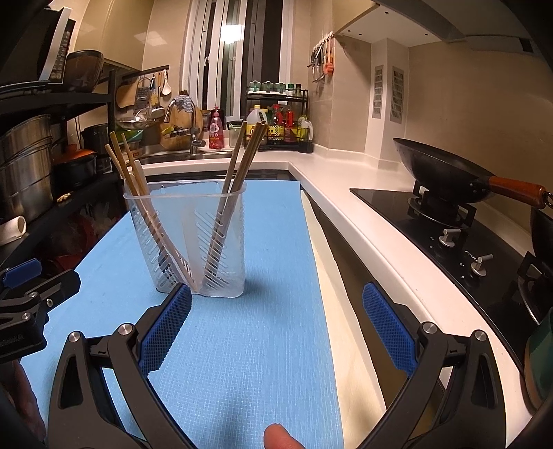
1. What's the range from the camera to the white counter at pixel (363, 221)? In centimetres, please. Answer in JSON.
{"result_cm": 39.6}
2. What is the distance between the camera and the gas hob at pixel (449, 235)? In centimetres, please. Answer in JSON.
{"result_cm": 28.2}
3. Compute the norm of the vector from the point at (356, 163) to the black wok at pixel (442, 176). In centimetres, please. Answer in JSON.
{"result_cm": 72.1}
